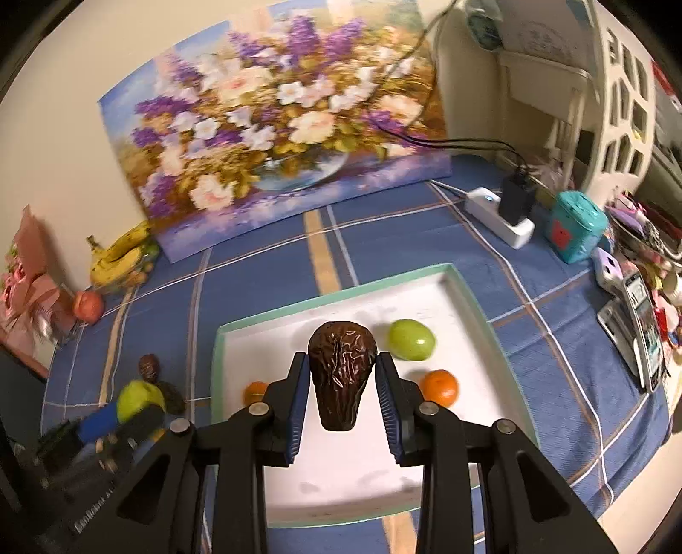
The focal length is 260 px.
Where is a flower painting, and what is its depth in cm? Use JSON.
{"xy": [268, 116], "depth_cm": 33.4}
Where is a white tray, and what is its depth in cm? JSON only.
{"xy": [342, 477], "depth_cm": 19.7}
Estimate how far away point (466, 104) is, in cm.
40.9
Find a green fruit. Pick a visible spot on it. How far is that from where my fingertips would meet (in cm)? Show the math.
Where the fingertips would meet: pixel (342, 364), depth ≈ 12.9 cm
Green fruit: pixel (410, 339), depth ≈ 23.5 cm
Ahead = object depth - fingertip depth = 23.5 - 12.9 = 10.6 cm
Right of the fingertips ≈ 6.5 cm
Down from the fingertips ≈ 0.7 cm
Straight-line distance = √(ahead² + right² + down²) = √(10.6² + 6.5² + 0.7²) = 12.5 cm
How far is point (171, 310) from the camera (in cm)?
36.8
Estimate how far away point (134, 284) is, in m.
0.446
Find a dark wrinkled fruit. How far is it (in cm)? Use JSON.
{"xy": [342, 349], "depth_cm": 11.3}
